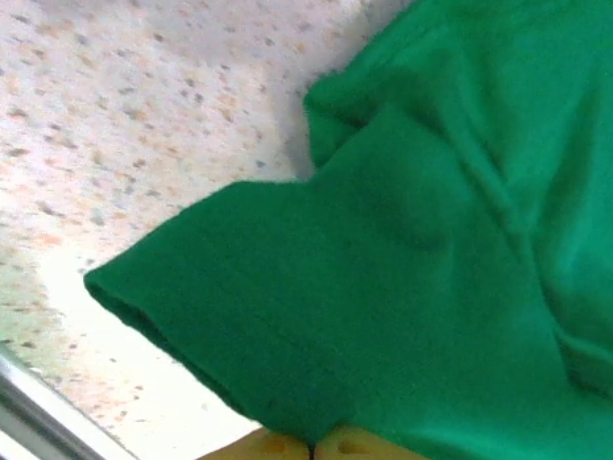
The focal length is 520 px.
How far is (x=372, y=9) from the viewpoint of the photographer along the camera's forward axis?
0.17 m

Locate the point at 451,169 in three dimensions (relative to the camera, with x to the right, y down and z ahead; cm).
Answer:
(4.8, -2.0, 17.1)

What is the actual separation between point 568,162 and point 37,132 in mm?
181

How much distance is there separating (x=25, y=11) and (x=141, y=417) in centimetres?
13.5

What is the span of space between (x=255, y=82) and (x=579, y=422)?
0.536ft

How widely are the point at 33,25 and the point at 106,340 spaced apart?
0.324ft

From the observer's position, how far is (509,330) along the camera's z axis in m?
0.17

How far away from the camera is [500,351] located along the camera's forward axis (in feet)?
0.54

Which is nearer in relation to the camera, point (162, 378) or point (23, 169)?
point (23, 169)

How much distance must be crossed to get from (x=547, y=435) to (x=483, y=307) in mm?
50

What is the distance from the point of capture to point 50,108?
0.500 feet

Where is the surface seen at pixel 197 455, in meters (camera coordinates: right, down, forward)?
(-0.042, 0.086, 0.190)

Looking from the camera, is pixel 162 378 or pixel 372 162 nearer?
pixel 372 162

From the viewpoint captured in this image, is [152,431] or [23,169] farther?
[152,431]

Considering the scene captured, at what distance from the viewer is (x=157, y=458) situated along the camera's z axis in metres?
0.19

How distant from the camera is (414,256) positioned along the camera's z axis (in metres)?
0.15

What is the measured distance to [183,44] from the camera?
0.16 m

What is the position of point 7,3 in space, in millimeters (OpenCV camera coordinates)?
(-83, -63, 144)

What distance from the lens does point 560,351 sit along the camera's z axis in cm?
19.4

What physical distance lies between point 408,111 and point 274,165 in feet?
0.15

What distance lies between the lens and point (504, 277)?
0.575ft
